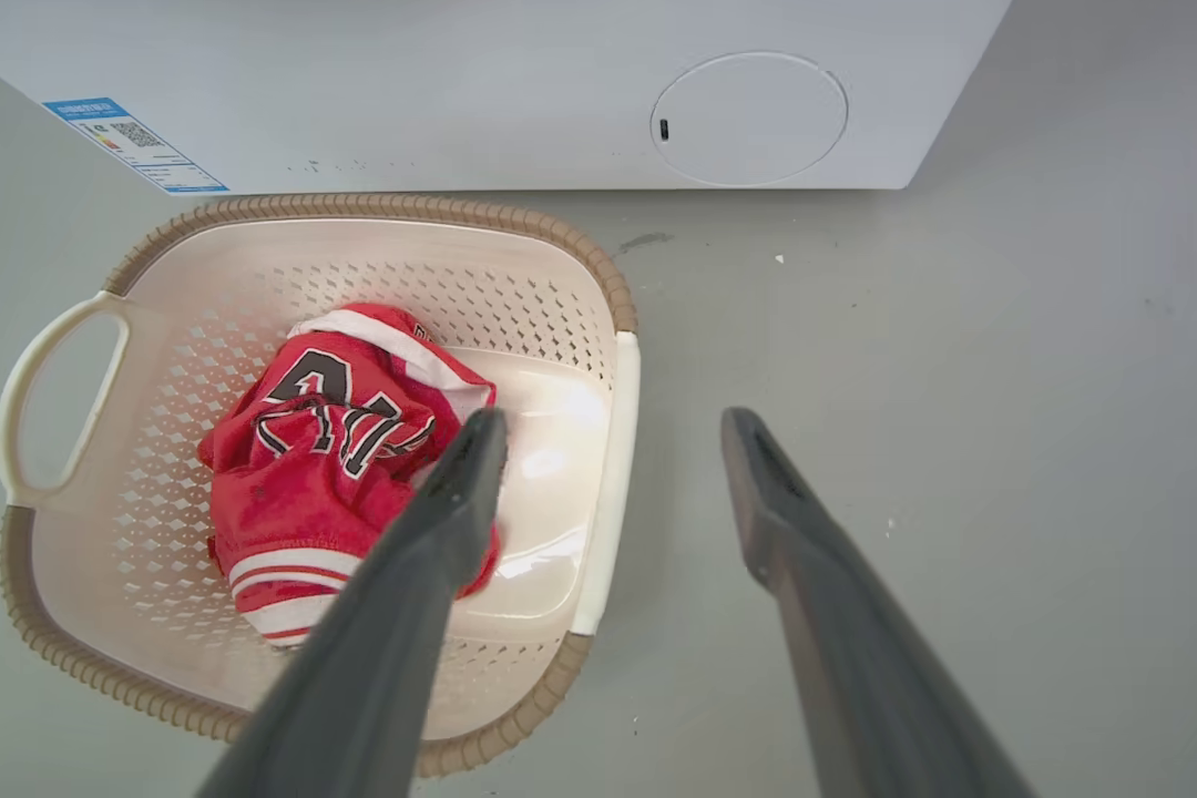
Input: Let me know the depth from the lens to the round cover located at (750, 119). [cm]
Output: 33.6 cm, roughly.
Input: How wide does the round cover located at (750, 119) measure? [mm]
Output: 117 mm wide.
